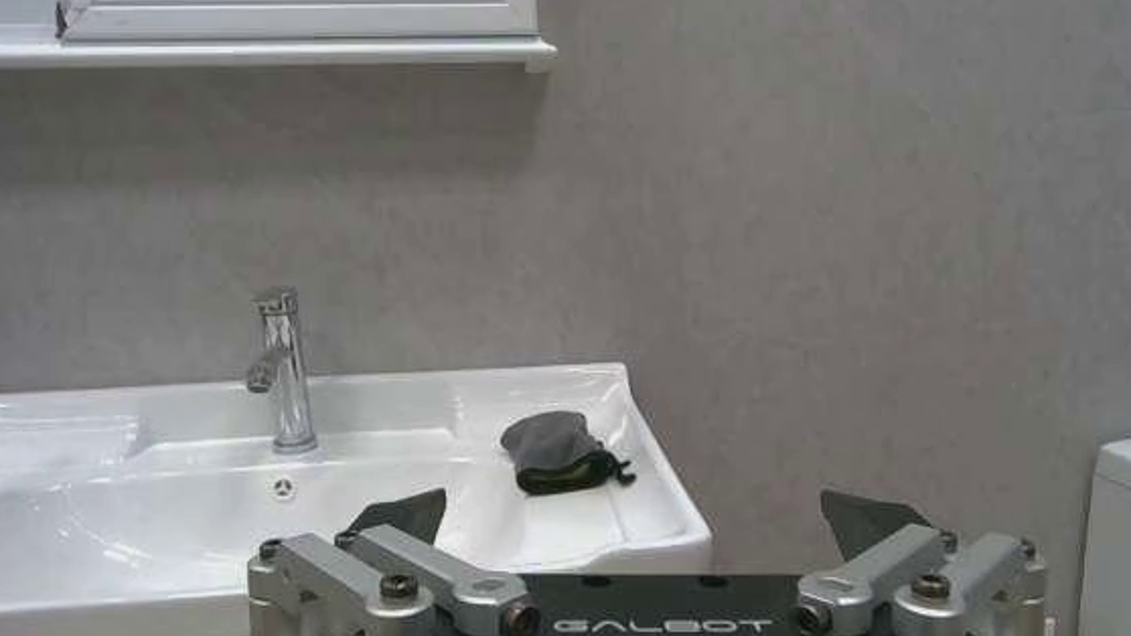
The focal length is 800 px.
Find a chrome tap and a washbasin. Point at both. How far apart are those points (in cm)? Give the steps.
Chrome tap: pixel (274, 373), depth ≈ 82.9 cm
Washbasin: pixel (122, 519), depth ≈ 85.2 cm
Difference in the image plane ≈ 23.8 cm
Depth difference = 85.2 - 82.9 = 2.3 cm
Distance = √(difference in the image plane² + depth difference²) = √(23.8² + 2.3²) = 23.9 cm
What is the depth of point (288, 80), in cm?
92.8
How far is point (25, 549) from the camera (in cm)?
77.5
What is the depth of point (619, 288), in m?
1.02
